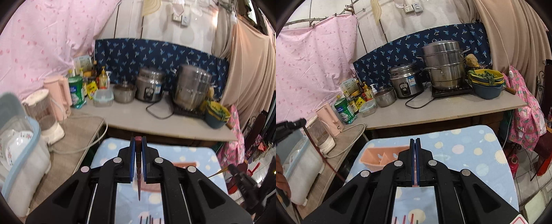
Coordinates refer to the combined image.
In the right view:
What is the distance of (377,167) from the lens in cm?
25.5

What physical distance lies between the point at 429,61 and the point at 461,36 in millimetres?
508

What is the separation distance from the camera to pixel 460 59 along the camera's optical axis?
56.2cm

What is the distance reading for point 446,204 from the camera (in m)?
0.039

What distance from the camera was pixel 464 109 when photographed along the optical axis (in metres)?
0.535

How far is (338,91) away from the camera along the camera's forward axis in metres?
0.865

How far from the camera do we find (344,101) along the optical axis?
0.735 metres

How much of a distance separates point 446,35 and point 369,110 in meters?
0.931

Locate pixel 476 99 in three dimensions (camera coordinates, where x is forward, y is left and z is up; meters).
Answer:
(0.580, -0.383, 0.102)

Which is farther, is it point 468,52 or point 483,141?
point 468,52

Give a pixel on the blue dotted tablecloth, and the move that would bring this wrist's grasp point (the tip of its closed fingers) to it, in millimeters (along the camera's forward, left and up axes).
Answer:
[465,151], offset (226, -192, -100)

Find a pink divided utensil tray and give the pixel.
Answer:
[381,157]

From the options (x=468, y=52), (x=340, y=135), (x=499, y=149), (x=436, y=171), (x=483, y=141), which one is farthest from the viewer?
(x=468, y=52)

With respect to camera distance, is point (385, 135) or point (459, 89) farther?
point (385, 135)

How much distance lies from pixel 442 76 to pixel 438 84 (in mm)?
84

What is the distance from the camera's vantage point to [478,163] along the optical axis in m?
0.295

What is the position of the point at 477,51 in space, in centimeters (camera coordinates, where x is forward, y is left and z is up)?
(69.8, -54.9, 56.4)

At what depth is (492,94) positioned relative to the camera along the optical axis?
0.506 m

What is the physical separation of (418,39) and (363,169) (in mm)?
1053
